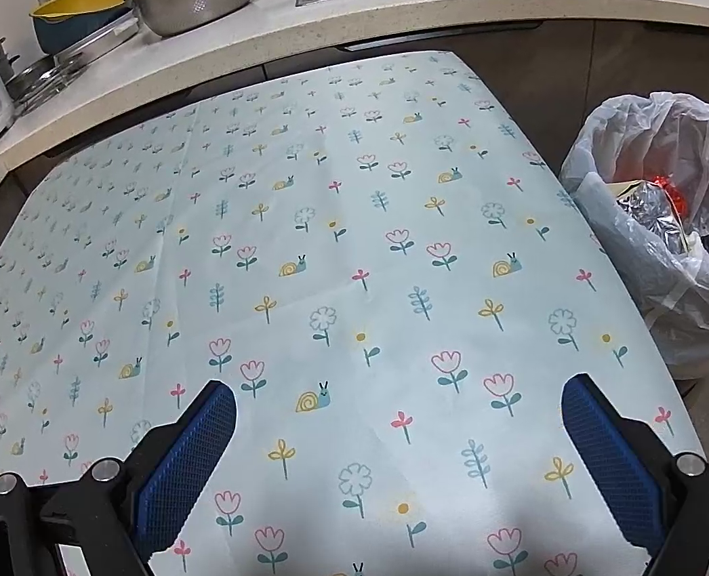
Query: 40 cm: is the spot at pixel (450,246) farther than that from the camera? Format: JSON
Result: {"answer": false}
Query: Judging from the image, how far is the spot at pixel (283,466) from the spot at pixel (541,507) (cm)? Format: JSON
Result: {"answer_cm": 12.5}
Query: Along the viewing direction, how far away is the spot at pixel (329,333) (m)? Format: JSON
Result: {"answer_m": 0.240}
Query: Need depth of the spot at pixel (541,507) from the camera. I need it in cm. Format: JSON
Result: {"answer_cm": 15.6}
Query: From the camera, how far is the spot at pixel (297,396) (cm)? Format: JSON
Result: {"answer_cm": 21.9}
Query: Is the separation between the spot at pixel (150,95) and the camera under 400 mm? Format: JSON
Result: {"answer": false}
